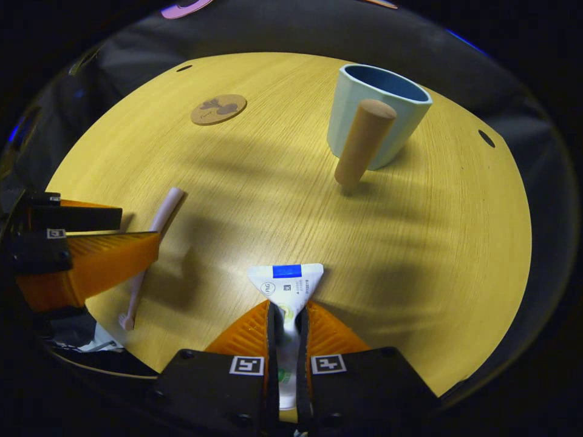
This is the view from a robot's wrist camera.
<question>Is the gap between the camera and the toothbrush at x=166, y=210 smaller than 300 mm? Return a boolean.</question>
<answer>True</answer>
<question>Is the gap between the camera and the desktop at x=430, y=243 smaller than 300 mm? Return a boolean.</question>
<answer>True</answer>
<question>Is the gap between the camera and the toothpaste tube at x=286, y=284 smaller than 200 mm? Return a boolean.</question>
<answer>True</answer>
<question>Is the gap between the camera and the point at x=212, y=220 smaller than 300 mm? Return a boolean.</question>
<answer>True</answer>
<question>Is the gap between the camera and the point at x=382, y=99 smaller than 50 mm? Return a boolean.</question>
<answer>False</answer>
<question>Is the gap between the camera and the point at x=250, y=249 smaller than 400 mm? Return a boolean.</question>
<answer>True</answer>
